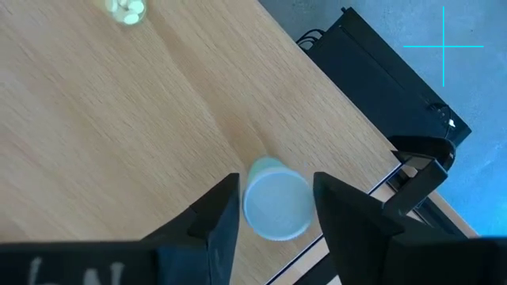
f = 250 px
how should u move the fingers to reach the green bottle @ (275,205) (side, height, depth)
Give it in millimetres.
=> 1 to the left, 4 down, 11 back
